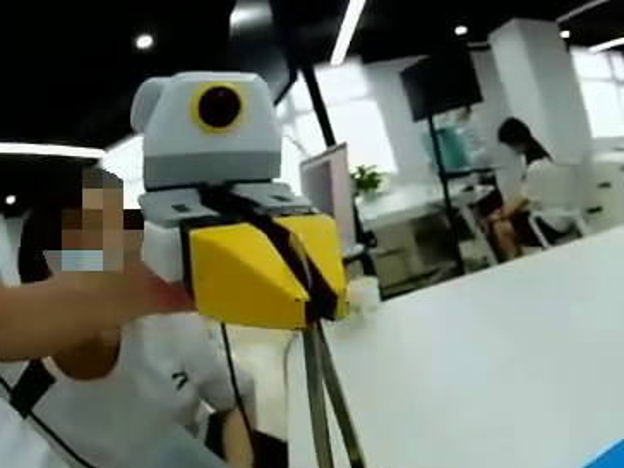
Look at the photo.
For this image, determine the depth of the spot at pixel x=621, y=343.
34.7 centimeters
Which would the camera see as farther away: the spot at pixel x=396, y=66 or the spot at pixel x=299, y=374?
the spot at pixel x=396, y=66
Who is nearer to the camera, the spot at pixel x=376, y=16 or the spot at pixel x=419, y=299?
the spot at pixel x=419, y=299
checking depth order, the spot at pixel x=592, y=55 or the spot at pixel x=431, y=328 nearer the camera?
the spot at pixel x=431, y=328
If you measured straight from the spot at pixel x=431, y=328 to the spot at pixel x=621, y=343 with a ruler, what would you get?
32.9 centimeters
